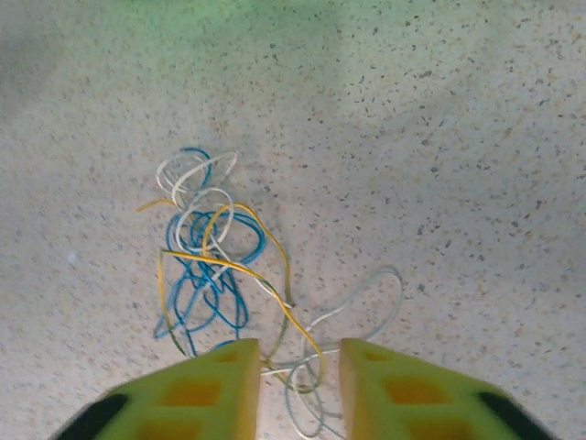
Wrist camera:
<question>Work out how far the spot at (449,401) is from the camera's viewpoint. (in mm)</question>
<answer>Roughly 62 mm.</answer>
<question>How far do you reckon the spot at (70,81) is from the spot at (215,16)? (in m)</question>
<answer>About 0.144 m.</answer>
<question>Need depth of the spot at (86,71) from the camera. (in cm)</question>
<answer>Maybe 30.7 cm.</answer>
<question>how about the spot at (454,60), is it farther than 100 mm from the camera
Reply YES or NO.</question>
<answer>YES.</answer>
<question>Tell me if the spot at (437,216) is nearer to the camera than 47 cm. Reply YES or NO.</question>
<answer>YES.</answer>
